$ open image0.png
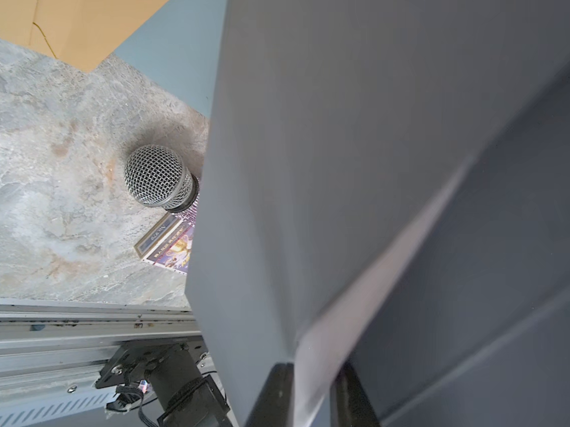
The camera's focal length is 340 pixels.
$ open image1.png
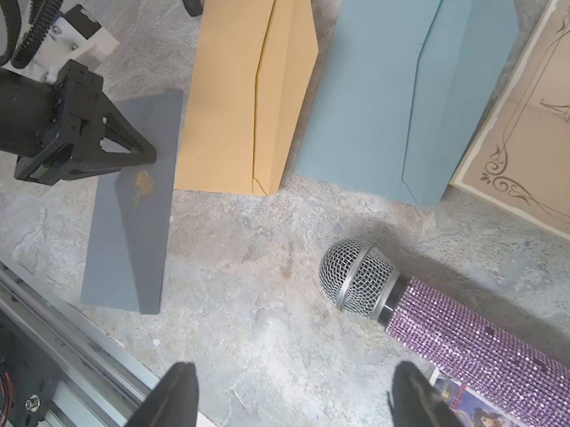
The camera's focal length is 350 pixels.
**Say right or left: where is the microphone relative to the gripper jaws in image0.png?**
Left

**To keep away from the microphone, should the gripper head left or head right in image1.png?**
Left

